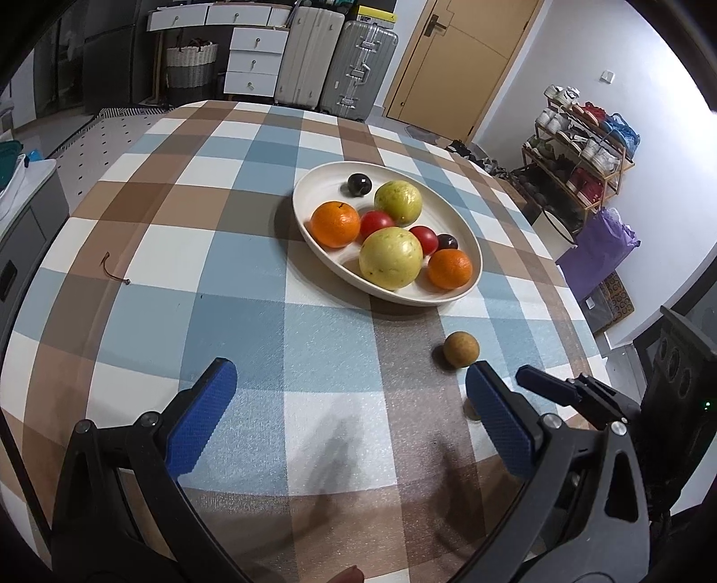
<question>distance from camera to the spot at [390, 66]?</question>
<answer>168.0 centimeters.</answer>
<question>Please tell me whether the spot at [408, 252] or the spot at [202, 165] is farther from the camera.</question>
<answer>The spot at [202, 165].</answer>
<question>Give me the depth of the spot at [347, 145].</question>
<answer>39.6 centimeters.</answer>
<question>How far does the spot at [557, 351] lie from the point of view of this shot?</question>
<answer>25.6 centimeters.</answer>
